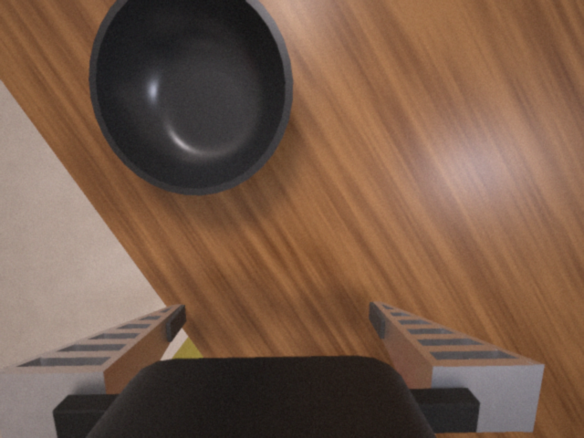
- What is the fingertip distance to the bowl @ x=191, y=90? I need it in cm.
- 11.6 cm in a straight line.
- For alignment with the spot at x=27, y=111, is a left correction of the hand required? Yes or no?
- Yes
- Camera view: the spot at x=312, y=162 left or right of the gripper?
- Right, I think.
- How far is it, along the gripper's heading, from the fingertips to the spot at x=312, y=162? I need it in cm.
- Around 1.0 cm forward.
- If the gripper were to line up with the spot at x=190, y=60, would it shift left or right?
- left
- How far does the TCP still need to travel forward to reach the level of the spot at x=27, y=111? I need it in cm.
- Approximately 2.3 cm.
